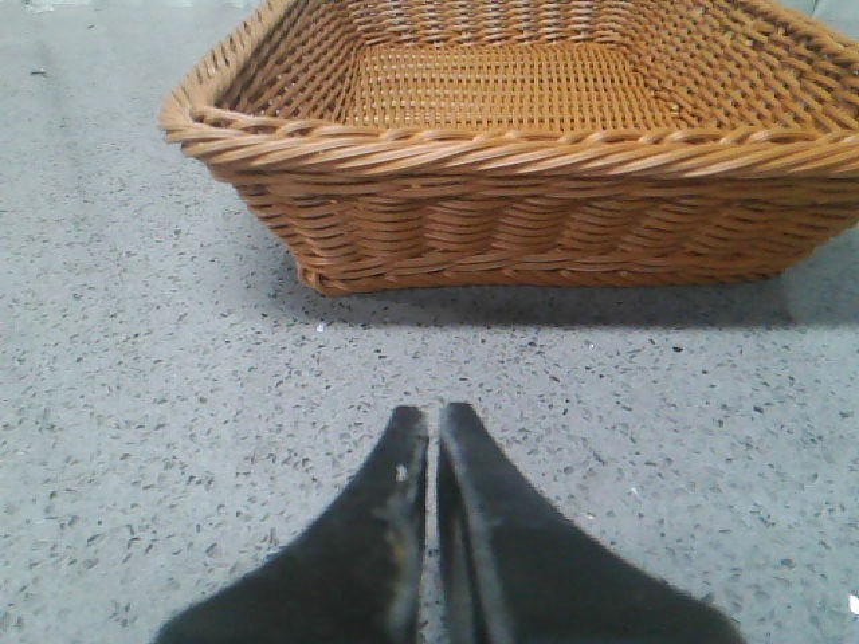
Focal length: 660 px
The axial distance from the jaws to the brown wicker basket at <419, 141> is 7.8 cm.
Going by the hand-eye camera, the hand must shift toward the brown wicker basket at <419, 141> up.
